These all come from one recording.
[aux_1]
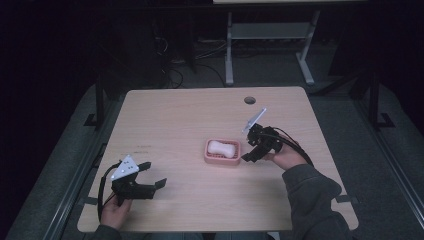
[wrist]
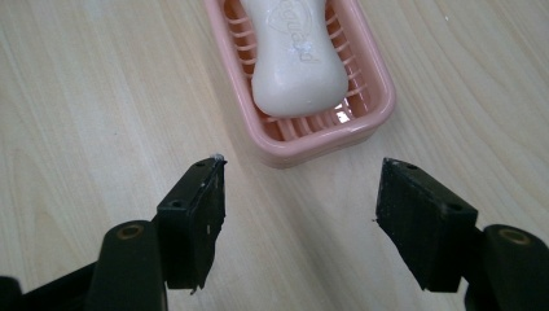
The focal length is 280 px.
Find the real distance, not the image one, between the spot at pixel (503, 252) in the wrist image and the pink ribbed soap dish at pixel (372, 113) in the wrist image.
0.10 meters
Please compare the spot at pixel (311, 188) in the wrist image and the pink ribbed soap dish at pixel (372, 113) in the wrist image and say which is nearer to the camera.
the pink ribbed soap dish at pixel (372, 113) in the wrist image
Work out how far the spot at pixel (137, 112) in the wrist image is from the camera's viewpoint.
0.19 meters
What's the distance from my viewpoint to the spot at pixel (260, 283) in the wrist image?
0.17 meters
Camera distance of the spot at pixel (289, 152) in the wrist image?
0.15 meters
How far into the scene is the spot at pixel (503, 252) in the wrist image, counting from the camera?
0.06 meters
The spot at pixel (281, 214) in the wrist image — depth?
0.17 meters
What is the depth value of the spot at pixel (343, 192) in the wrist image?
0.18 meters
